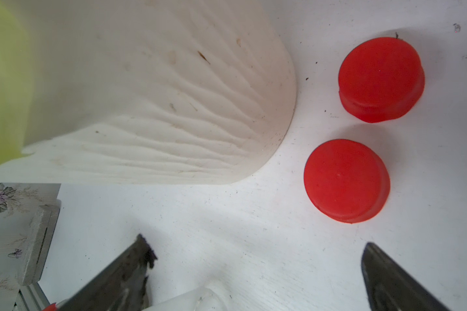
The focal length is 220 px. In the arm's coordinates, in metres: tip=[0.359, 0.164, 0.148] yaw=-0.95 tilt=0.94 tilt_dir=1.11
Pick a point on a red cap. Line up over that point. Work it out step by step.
Red cap: pixel (346, 175)
Going straight down, the gripper lands at: (334, 231)
Offset right in the picture ≈ 0.021 m
Offset up in the picture ≈ 0.044 m
Picture right, in the arm's axes = (cos(yaw), sin(yaw)) = (cos(-0.95), sin(-0.95)) = (0.582, -0.813)
Picture up, in the arm's axes = (-sin(yaw), cos(yaw)) = (0.813, 0.582)
Move = offset right · picture right + offset up · picture up = 0.021 · (0.582, -0.813) + 0.044 · (0.813, 0.582) = (0.048, 0.009) m
New position = tip + move = (0.359, 0.164) + (0.048, 0.009) = (0.407, 0.173) m
Length of the move = √(0.048² + 0.009²) = 0.049 m
Lined up before the move (within 0.02 m)? 0.049 ≥ 0.02, so no
